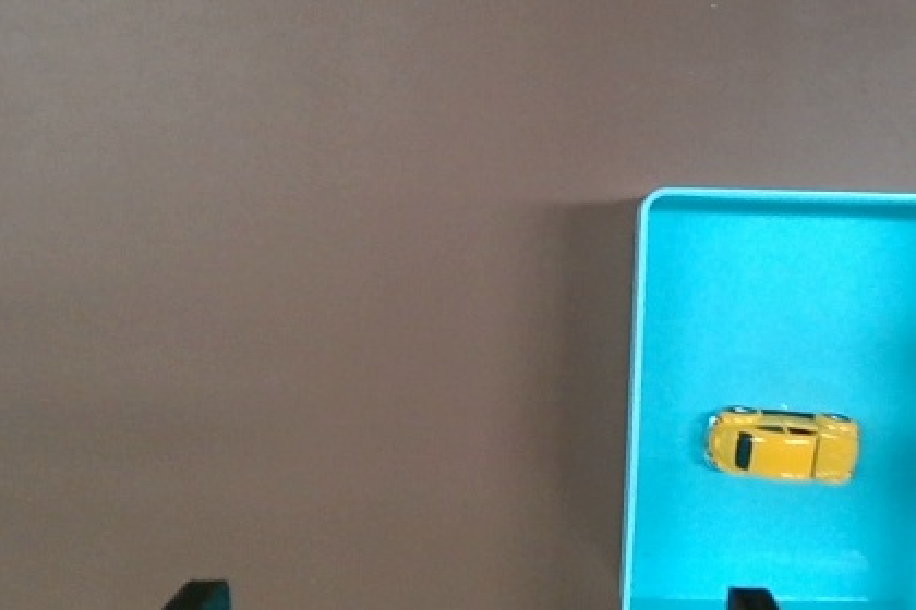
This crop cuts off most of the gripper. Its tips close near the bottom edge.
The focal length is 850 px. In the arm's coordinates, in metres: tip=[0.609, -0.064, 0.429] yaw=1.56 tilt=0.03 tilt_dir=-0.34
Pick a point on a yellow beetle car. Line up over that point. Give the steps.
Yellow beetle car: at (762, 443)
Where the gripper would land: (526, 297)
Error right in the image ≈ 0.157 m
Error up in the image ≈ -0.094 m
Image right, in the arm's axes = (cos(yaw), sin(yaw)) = (cos(1.56), sin(1.56)) = (0.011, 1.000)
Image up, in the arm's axes = (-sin(yaw), cos(yaw)) = (-1.000, 0.011)
Move = error right * image right + error up * image up = 0.157 * (0.011, 1.000) + (-0.094) * (-1.000, 0.011) = (0.096, 0.156) m
Target = tip + move = (0.609, -0.064) + (0.096, 0.156) = (0.705, 0.092) m
Distance to move = sqrt(0.096^2 + 0.156^2) = 0.183 m
Already lined up (within 0.02 m)? 0.183 >= 0.02, so no
